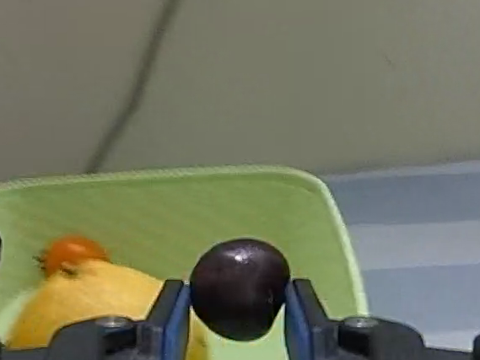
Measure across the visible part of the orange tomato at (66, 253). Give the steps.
True size ≈ 2.8 cm
Endpoints: (39, 261), (99, 244)
Size in the image = sqrt((99 - 39)^2 + (261 - 244)^2) = 62 px
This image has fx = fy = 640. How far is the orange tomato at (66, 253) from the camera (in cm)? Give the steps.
Depth = focal length * true size / size in the image = 640 * 2.8 / 62 = 28.9 cm
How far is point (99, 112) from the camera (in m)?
0.437
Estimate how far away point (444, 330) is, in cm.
24.1
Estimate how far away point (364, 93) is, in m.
0.420
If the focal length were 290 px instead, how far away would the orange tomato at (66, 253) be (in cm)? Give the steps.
Depth = focal length * true size / size in the image = 290 * 2.8 / 62 = 13.1 cm
